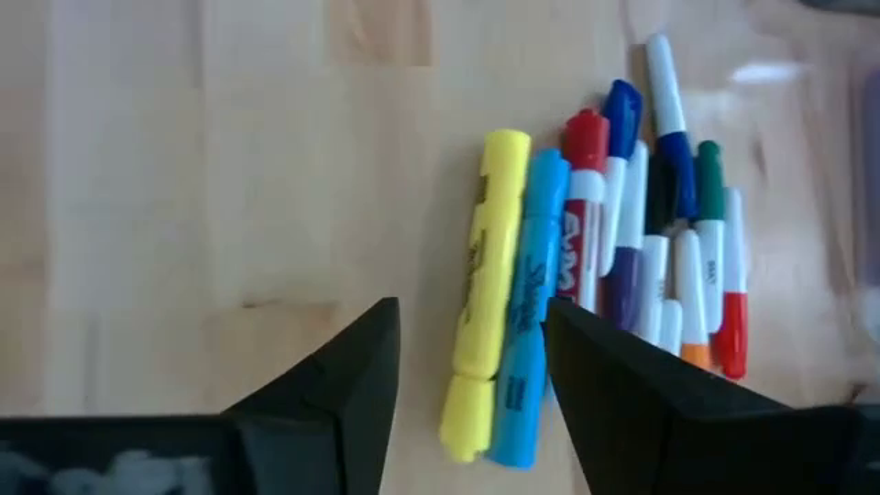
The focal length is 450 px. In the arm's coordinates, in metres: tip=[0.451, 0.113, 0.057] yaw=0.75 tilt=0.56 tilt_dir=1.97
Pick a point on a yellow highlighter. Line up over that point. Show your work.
Yellow highlighter: pixel (481, 290)
Where the gripper would land: (430, 323)
Offset right in the picture ~ 0.014 m
Offset up in the picture ~ 0.011 m
Picture right, in the arm's axes = (cos(yaw), sin(yaw)) = (cos(0.75), sin(0.75)) = (0.732, 0.682)
Picture up, in the arm's axes = (-sin(yaw), cos(yaw)) = (-0.682, 0.732)
Move = offset right * picture right + offset up * picture up = 0.014 * (0.732, 0.682) + 0.011 * (-0.682, 0.732) = (0.003, 0.018) m
New position = tip + move = (0.451, 0.113) + (0.003, 0.018) = (0.454, 0.131) m
Length of the move = sqrt(0.003**2 + 0.018**2) = 0.018 m
Lined up before the move (within 0.02 m)? 0.018 < 0.02, so yes
